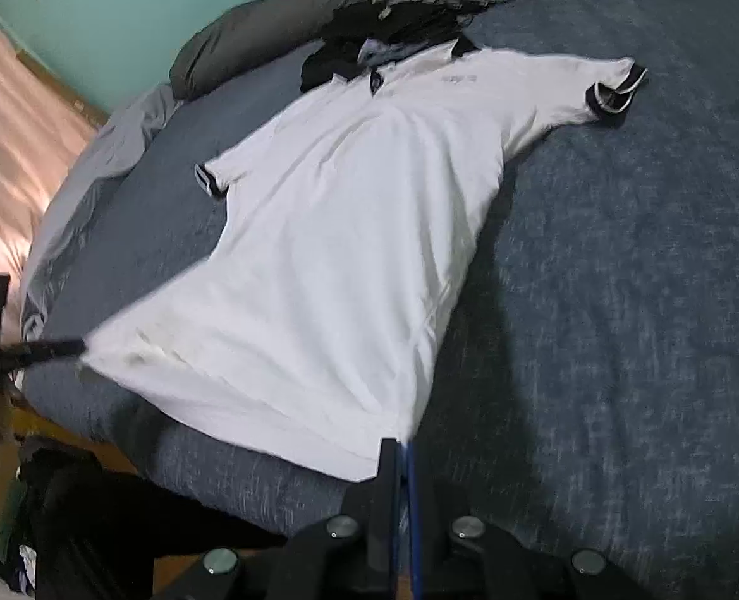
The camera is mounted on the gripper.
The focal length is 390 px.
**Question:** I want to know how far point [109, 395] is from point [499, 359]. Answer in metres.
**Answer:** roughly 0.544 m

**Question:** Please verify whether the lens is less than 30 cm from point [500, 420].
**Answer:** yes

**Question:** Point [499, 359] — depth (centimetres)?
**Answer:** roughly 25.1 cm

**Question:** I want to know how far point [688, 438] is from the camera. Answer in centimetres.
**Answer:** roughly 15.1 cm

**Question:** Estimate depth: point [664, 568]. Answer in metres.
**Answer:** roughly 0.117 m

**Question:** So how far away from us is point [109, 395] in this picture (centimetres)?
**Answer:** roughly 47.7 cm

